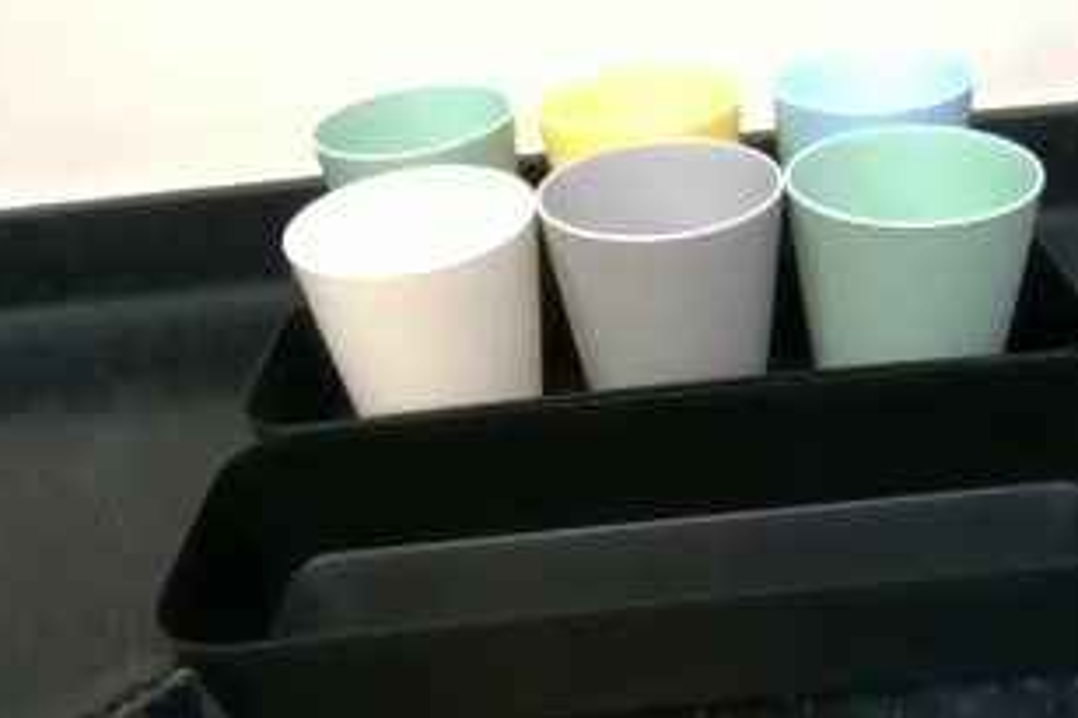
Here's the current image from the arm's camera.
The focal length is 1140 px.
Out of the white cup at (449, 271) and the black tray at (551, 558), which is bigger in real life?
1. the white cup 2. the black tray
-> 2. the black tray
Compared with 1in, is the pale green cup at (915, 194) narrower?
1. Yes 2. No
-> 2. No
Assuming the camera doesn't move, which way should the pale green cup at (915, 194) be pushed sideways so it sits in the horizontal centre of the image?
1. left 2. right
-> 1. left
Which way must the yellow cup at (628, 106) move to reach the pale green cup at (915, 194), left or right?
1. left 2. right
-> 2. right
Which way along the image's horizontal axis does the pale green cup at (915, 194) need to go to meet the white cup at (449, 271)? Pick left or right.
1. left 2. right
-> 1. left
In this wrist-camera shot, is the black tray at (551, 558) to the right or the left of the pale green cup at (915, 194)?
1. right 2. left
-> 2. left
